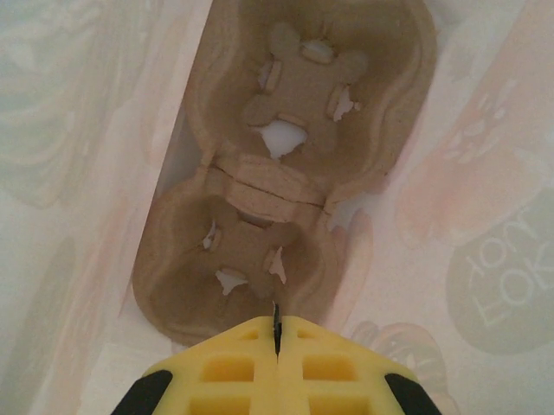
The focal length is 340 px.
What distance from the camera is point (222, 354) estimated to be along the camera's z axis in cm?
7.2

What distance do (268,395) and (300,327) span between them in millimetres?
27

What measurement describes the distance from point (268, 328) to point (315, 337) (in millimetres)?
12

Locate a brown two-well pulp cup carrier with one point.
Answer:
[294,94]

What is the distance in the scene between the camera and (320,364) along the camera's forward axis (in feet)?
0.24

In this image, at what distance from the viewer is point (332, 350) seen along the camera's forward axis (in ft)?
0.24

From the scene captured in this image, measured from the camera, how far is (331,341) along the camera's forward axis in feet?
0.25

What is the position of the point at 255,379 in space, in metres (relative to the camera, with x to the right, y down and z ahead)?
(-0.003, 0.032, 0.063)

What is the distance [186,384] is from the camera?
6.0cm

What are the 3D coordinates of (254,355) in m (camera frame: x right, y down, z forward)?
(-0.004, 0.031, 0.071)

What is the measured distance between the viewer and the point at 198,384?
0.199 feet

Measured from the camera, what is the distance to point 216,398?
0.06 meters

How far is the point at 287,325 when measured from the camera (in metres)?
0.08
